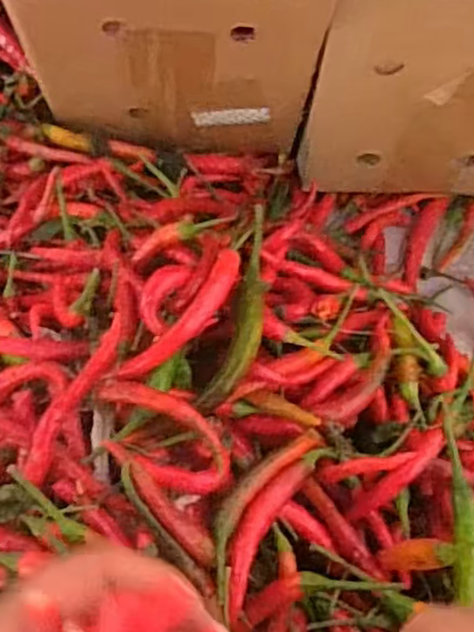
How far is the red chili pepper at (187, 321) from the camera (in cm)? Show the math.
Edge pixels: (234, 250), (126, 379)
True size ≈ 6.9 cm
Size in the image = √((234 - 126)² + (379 - 250)²) = 168 px
Focal length ≈ 690 px
Distance = focal length · true size / size in the image = 690 · 6.9 / 168 = 28.3 cm
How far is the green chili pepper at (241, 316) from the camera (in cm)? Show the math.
Edge pixels: (264, 206), (206, 408)
True size ≈ 8.9 cm
Size in the image = √((264 - 206)² + (408 - 206)²) = 210 px
Distance = focal length · true size / size in the image = 690 · 8.9 / 210 = 29.2 cm
